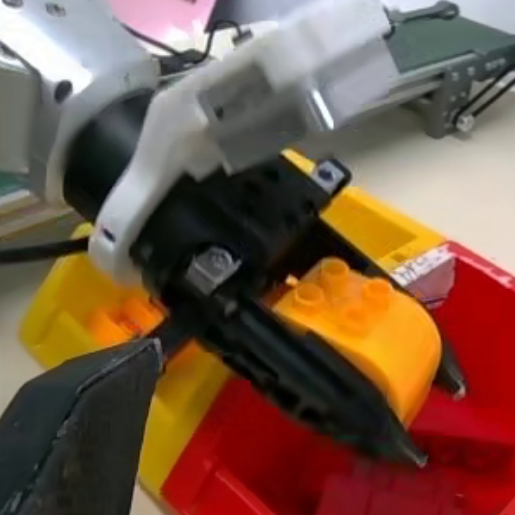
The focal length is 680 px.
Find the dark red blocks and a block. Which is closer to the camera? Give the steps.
Dark red blocks: at (396, 514), depth ≈ 25.6 cm
Block: at (358, 336), depth ≈ 19.6 cm
Depths: 19.6 < 25.6
Answer: block
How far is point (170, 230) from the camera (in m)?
0.19
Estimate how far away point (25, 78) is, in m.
0.20
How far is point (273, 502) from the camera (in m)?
0.28
